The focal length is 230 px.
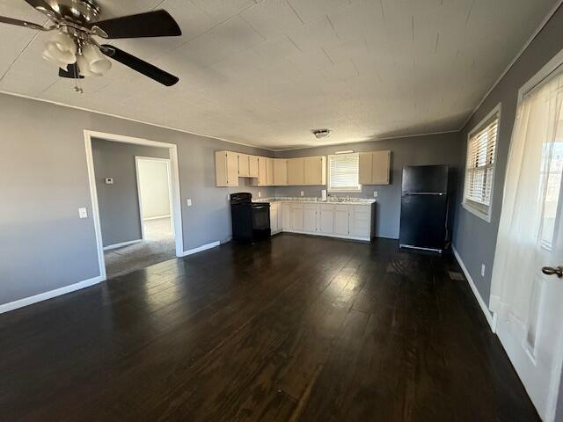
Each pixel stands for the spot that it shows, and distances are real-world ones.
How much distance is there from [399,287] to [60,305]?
4.18 metres

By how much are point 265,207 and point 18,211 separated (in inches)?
156

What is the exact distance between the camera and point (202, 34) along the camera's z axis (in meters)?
1.60

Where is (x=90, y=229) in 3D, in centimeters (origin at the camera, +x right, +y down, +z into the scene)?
(-269, 27, 324)

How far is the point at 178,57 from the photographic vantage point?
1.89 metres

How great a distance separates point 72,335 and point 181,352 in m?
1.17

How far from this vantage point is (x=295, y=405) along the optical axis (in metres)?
1.43

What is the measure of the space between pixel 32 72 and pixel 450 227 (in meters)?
6.59

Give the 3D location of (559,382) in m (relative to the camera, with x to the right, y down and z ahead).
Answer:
(1.43, 0.88, 1.18)

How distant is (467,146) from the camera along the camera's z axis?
12.4 feet

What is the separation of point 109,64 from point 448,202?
18.2 ft

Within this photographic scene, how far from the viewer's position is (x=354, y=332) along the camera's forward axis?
2.12m

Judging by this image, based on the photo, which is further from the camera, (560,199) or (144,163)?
(144,163)

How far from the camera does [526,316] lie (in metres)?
1.52

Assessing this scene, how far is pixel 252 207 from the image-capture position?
5.25 meters

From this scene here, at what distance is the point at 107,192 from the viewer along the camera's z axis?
5070 millimetres

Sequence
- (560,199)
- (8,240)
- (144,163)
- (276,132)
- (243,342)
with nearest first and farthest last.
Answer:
(560,199), (243,342), (8,240), (276,132), (144,163)

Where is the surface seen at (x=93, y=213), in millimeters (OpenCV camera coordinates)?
(-2662, 31, 3260)

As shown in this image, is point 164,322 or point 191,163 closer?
point 164,322

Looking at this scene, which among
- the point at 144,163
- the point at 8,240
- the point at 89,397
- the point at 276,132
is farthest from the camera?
the point at 144,163

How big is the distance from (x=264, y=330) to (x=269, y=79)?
8.03 ft

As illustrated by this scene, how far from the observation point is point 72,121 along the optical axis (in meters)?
3.00

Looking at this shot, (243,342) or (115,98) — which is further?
(115,98)
